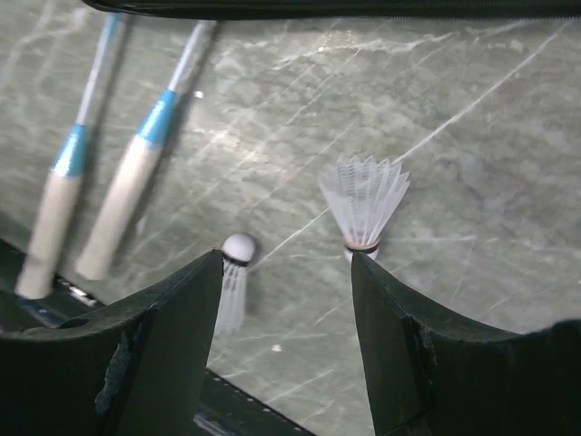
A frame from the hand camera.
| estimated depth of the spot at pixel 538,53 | 8.9 in |
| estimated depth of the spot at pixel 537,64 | 9.0 in |
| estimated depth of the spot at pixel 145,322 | 3.1 in |
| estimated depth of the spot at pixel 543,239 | 10.3 in |
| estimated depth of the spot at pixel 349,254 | 11.4 in |
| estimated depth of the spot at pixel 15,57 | 12.6 in |
